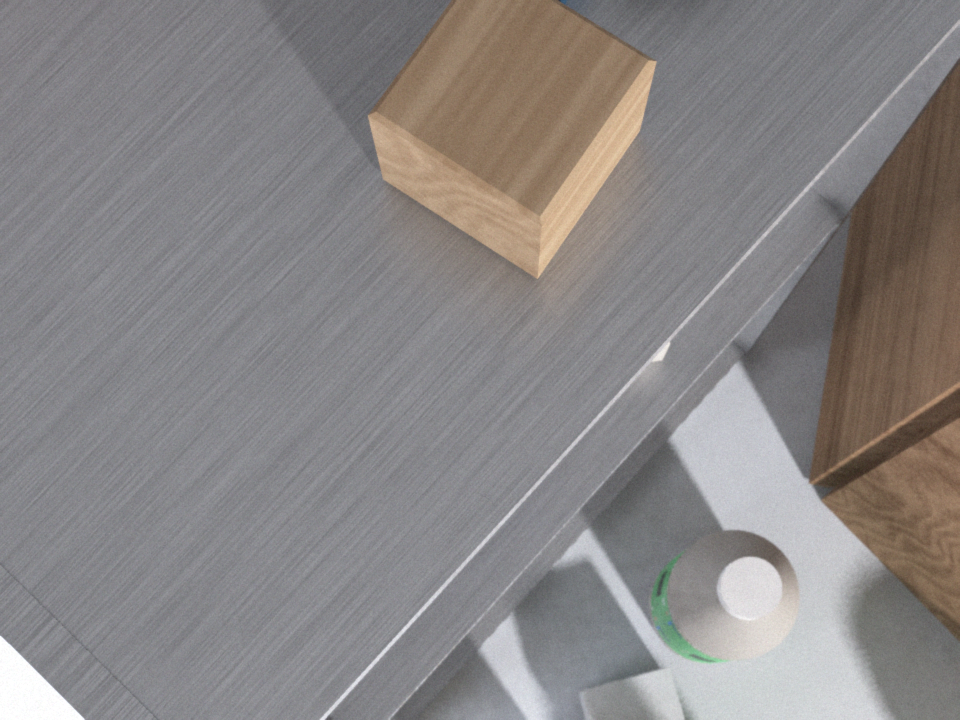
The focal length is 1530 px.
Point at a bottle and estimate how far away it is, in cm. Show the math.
Location: (725, 598)
Opposite edges: (714, 533), (732, 660)
Apparent span = sqrt((732 - 714)**2 + (660 - 533)**2) = 128 px
Real span ~ 6.5 cm
Distance = focal length * real span / apparent span = 1530 * 6.5 / 128 = 77.7 cm
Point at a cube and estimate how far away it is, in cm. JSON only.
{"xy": [511, 121], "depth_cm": 33.8}
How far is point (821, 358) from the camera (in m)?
0.953
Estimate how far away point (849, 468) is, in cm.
85.8
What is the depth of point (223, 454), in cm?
37.0
